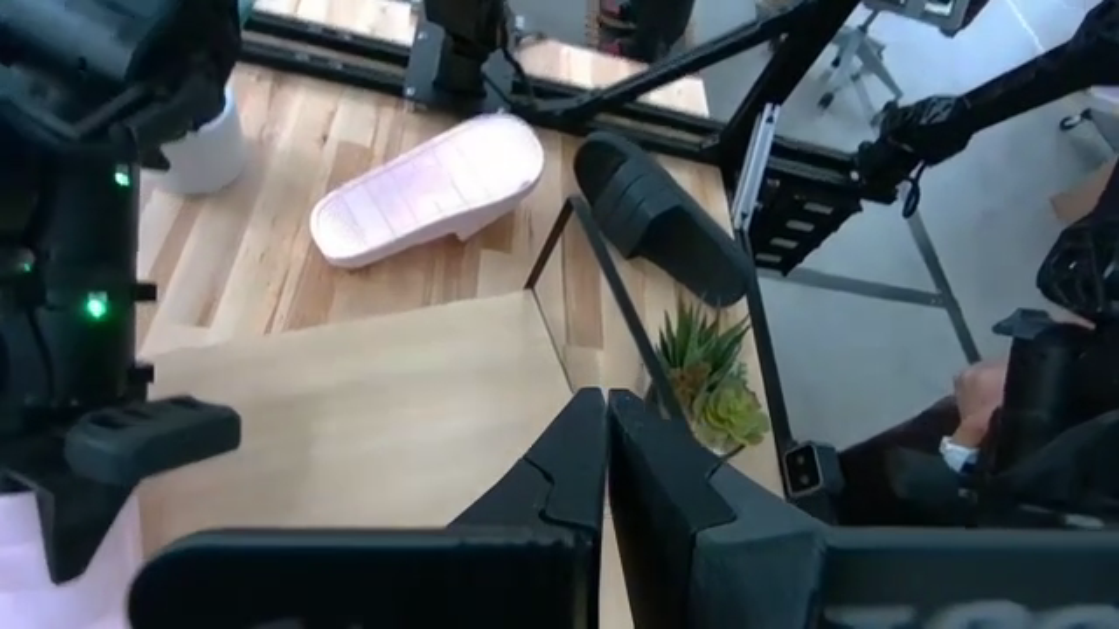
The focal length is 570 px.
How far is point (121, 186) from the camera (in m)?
0.224
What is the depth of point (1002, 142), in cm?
312.0
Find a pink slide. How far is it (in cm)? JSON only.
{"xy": [460, 180], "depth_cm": 56.0}
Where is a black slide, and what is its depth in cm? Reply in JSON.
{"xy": [654, 224], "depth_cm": 59.3}
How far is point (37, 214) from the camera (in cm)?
21.5
